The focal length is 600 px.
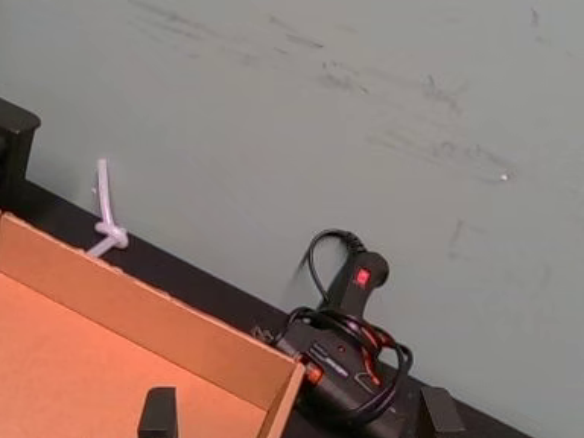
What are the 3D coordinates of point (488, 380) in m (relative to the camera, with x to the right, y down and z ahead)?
(0.139, 0.114, 0.423)

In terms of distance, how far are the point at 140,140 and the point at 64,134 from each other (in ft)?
0.21

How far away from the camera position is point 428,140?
1.243 ft

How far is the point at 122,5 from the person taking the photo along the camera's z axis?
0.40 meters

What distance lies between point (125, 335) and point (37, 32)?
0.23 meters

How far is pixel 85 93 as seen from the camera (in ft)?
1.41

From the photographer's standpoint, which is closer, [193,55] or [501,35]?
[501,35]

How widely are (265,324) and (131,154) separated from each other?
6.22 inches

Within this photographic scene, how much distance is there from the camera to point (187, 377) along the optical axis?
0.34 m

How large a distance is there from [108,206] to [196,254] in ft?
0.24

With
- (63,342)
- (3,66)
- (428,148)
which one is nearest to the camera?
(63,342)

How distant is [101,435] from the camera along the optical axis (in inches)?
11.21

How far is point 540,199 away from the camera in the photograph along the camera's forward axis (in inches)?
14.69

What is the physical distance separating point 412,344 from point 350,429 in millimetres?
108

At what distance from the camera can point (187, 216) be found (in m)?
0.44

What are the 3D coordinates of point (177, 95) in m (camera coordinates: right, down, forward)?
(-0.079, -0.085, 0.412)

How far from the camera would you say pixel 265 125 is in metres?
0.40

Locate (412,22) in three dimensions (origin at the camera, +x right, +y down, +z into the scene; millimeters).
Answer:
(72, -117, 358)

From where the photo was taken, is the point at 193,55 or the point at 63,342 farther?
the point at 193,55

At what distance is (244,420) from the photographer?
329 millimetres

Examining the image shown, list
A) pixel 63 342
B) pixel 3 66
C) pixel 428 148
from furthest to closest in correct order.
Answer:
pixel 3 66, pixel 428 148, pixel 63 342

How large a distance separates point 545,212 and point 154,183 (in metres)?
0.27

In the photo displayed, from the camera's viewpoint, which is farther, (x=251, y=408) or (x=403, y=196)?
(x=403, y=196)
